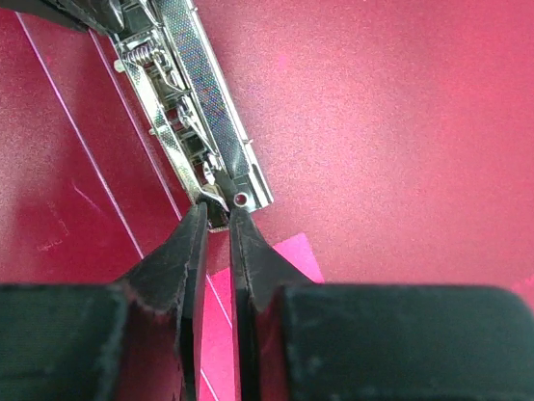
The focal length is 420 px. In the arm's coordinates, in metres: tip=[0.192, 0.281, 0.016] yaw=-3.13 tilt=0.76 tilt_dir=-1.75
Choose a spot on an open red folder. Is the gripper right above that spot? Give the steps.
Open red folder: pixel (443, 112)
Spot straight below the gripper: (215, 214)
Offset right in the picture ≈ 0.094 m
Offset up in the picture ≈ 0.038 m
Picture right, in the arm's axes = (cos(yaw), sin(yaw)) = (cos(-3.13), sin(-3.13)) = (-1.000, -0.012)
Picture up, in the arm's axes = (-sin(yaw), cos(yaw)) = (0.012, -1.000)
Move = offset right × picture right + offset up × picture up = 0.094 × (-1.000, -0.012) + 0.038 × (0.012, -1.000) = (-0.094, -0.039) m
Target = tip + move = (0.192, 0.281) + (-0.094, -0.039) = (0.098, 0.242) m
Distance to move = √((-0.094)² + (-0.039)²) = 0.102 m
Lined up (within 0.02 m)? 0.102 ≥ 0.02, so no
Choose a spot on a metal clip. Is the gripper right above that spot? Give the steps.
Metal clip: pixel (197, 102)
Spot straight below the gripper: (215, 214)
Offset right in the picture ≈ -0.008 m
Offset up in the picture ≈ 0.040 m
Picture right, in the arm's axes = (cos(yaw), sin(yaw)) = (cos(-3.13), sin(-3.13)) = (-1.000, -0.012)
Picture up, in the arm's axes = (-sin(yaw), cos(yaw)) = (0.012, -1.000)
Move = offset right × picture right + offset up × picture up = -0.008 × (-1.000, -0.012) + 0.040 × (0.012, -1.000) = (0.008, -0.040) m
Target = tip + move = (0.192, 0.281) + (0.008, -0.040) = (0.200, 0.241) m
Distance to move = √(0.008² + (-0.040)²) = 0.041 m
Lined up (within 0.02 m)? 0.041 ≥ 0.02, so no
